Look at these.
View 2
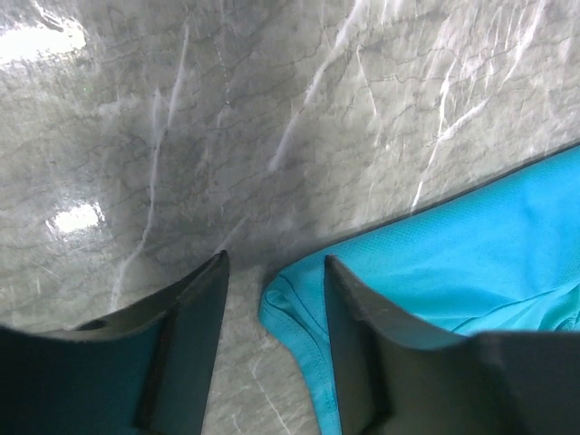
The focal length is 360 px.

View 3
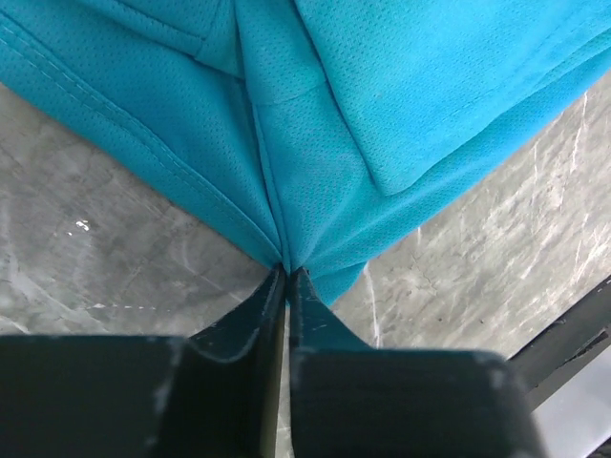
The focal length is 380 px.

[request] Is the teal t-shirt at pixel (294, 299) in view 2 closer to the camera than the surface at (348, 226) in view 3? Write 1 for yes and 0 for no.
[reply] 0
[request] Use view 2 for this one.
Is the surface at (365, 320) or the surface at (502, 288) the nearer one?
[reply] surface at (365, 320)
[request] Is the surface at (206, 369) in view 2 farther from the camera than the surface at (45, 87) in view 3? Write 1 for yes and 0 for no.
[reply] 1
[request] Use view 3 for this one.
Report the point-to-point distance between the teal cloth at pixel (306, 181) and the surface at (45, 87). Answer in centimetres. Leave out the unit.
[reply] 7.3
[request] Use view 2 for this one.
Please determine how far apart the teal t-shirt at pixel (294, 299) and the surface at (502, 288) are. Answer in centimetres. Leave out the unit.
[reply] 13.9
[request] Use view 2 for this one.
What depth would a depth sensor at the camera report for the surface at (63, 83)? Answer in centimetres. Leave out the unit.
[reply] 10.7
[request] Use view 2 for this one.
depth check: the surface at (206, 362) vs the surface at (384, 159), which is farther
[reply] surface at (384, 159)
